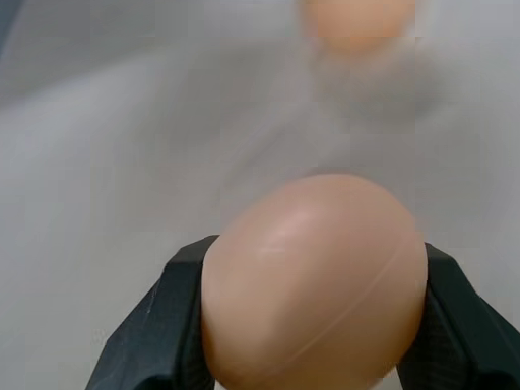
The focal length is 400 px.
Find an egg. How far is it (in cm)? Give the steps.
Pixel: (313, 280)
Opposite edges: (201, 296), (424, 296)
Apparent size = 424 − 201 = 223 px
Physical size ≈ 3.8 cm
Depth = focal length × physical size / apparent size = 400 × 3.8 / 223 = 6.8 cm
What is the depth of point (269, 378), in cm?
6.3
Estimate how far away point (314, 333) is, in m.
0.062
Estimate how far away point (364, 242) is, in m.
0.065
